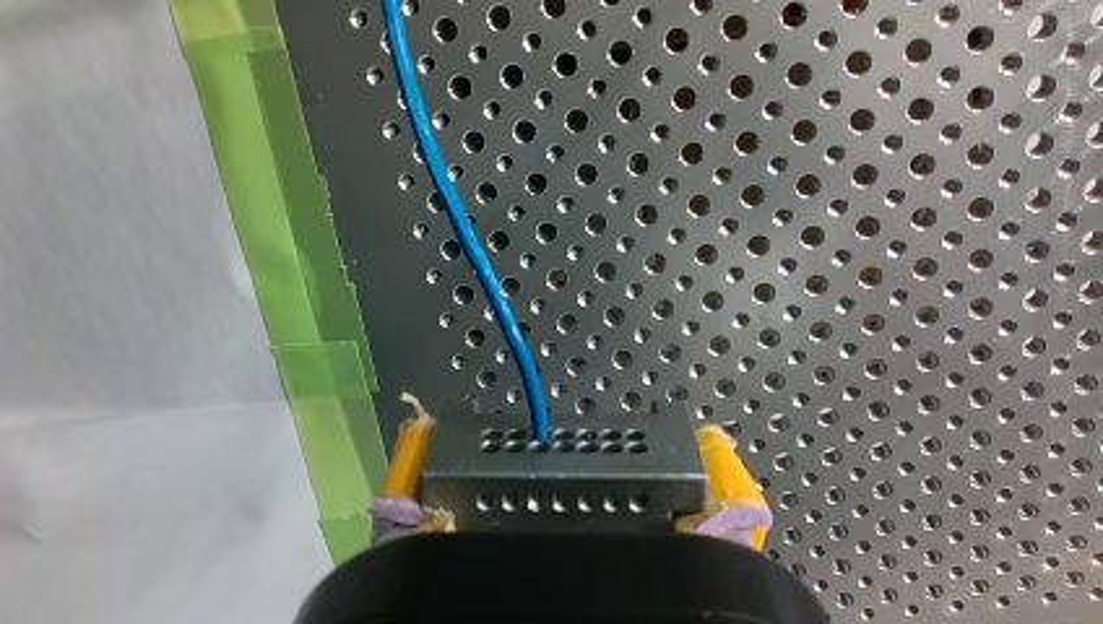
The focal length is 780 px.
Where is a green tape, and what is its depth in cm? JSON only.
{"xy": [232, 37], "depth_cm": 28.5}
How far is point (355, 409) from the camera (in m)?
0.344
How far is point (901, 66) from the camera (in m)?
0.270
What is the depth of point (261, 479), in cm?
36.5
